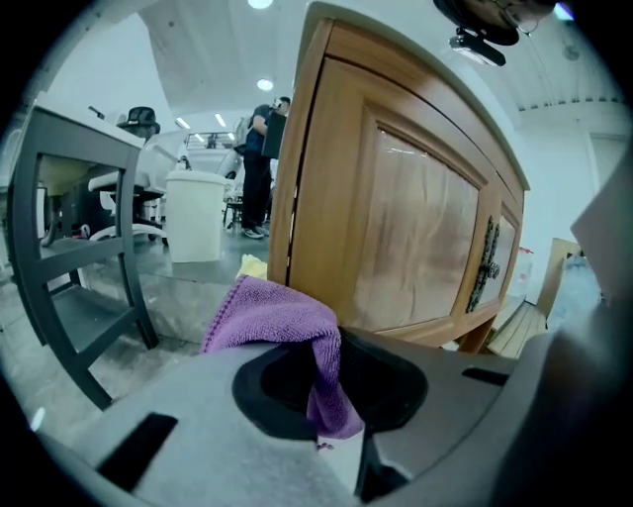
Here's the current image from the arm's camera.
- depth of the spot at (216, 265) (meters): 0.59
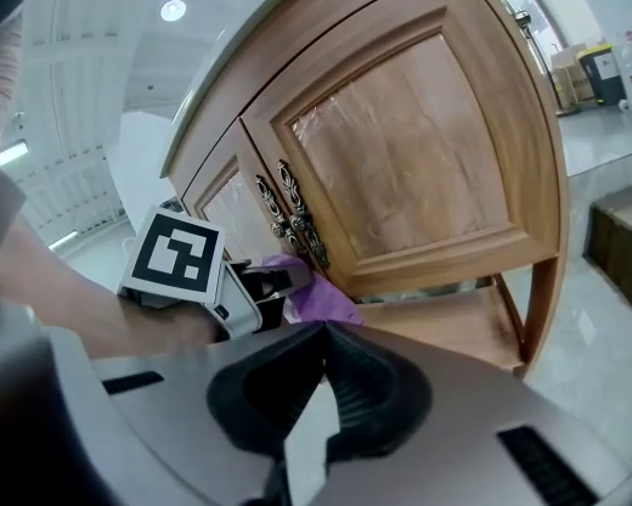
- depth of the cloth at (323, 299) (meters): 0.23
